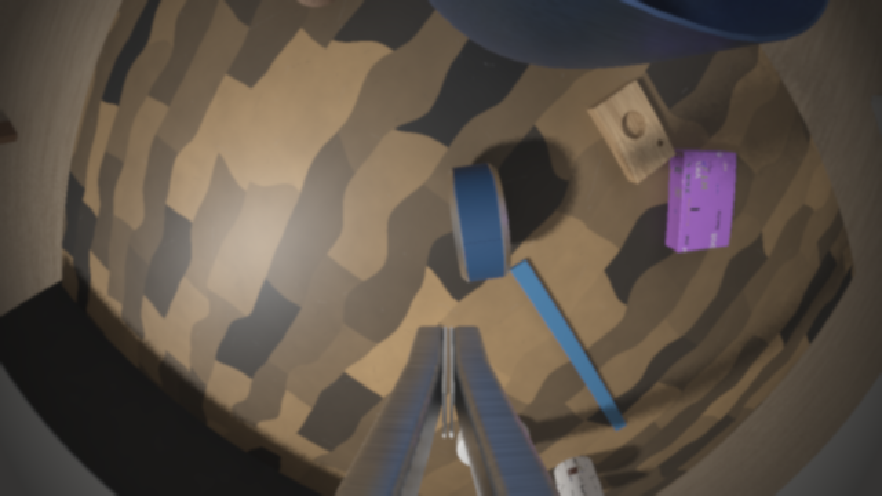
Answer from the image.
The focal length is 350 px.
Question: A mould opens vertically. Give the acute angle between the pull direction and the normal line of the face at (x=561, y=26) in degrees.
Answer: 89

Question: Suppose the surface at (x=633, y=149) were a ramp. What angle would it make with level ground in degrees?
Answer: 0

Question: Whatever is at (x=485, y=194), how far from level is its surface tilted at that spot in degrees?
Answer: 38

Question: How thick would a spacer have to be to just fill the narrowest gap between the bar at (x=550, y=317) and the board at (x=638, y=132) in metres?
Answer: 0.120

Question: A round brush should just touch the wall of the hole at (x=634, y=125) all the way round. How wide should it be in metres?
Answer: 0.024

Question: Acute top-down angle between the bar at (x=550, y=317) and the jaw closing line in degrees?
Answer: 55

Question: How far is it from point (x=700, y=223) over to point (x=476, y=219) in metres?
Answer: 0.228

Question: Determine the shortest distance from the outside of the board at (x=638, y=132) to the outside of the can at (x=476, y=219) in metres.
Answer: 0.098

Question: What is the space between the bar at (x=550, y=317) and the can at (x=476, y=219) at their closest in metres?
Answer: 0.029

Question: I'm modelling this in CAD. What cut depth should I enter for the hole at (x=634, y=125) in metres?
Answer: 0.012

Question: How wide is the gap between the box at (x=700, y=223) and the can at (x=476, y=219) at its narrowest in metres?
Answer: 0.169

